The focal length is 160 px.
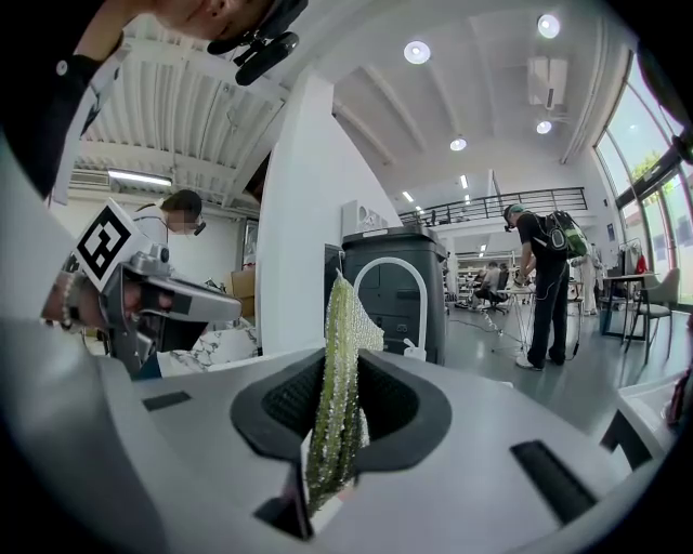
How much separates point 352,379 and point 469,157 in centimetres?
655.8

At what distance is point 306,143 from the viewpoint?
72.7 cm

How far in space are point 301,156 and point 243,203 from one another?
314.7 cm

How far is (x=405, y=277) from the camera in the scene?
2.447ft

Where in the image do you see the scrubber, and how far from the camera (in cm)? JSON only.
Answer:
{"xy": [337, 379], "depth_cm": 7.9}

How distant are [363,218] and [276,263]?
1.894 metres

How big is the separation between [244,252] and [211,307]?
239.4 centimetres

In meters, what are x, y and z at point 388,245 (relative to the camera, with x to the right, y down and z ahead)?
(0.213, -0.131, 0.809)

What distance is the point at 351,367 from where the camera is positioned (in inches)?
3.38

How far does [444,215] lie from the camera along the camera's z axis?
5312mm

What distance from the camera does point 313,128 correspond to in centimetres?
76.0

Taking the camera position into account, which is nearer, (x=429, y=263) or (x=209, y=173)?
(x=429, y=263)

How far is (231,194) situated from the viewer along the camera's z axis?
8.529 feet

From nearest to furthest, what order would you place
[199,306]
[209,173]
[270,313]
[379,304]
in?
[199,306]
[270,313]
[379,304]
[209,173]

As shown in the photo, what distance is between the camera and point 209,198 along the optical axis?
107.54 inches

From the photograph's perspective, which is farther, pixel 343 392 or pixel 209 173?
pixel 209 173

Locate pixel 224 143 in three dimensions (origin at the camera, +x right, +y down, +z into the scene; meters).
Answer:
(-1.694, -1.779, 1.604)

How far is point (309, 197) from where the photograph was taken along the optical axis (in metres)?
0.742
